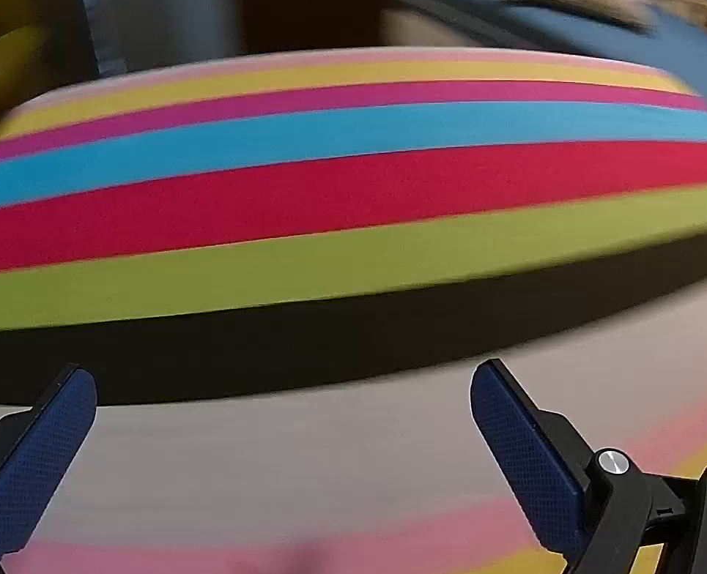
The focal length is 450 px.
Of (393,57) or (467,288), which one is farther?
(393,57)

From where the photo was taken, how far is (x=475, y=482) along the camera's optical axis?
156 mm

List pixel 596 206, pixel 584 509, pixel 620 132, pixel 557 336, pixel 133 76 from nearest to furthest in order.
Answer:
pixel 584 509 → pixel 557 336 → pixel 596 206 → pixel 620 132 → pixel 133 76

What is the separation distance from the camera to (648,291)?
21.9 centimetres

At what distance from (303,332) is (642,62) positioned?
1.17 m

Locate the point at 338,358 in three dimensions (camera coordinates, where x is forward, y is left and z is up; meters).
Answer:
(0.189, 0.006, -0.030)

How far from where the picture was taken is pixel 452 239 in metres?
0.24

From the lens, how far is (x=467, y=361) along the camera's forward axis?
0.19m

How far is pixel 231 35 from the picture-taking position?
560 millimetres

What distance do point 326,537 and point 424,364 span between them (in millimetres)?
81

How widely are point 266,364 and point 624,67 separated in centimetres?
57.1

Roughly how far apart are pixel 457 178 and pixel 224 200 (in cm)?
14.3

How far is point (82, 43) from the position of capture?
1183mm

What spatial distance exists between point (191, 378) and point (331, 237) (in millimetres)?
102

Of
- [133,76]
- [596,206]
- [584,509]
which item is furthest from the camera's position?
[133,76]

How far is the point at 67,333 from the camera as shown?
18.5cm

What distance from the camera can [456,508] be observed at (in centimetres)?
15.0

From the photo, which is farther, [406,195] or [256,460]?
[406,195]

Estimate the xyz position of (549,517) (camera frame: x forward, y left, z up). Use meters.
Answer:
(0.075, -0.040, -0.046)

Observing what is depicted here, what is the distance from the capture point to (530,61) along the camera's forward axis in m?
0.42

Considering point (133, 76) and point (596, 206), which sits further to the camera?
point (133, 76)

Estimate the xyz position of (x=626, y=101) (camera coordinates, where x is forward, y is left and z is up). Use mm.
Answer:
(383, -296, 181)

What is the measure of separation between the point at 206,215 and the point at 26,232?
0.12 metres
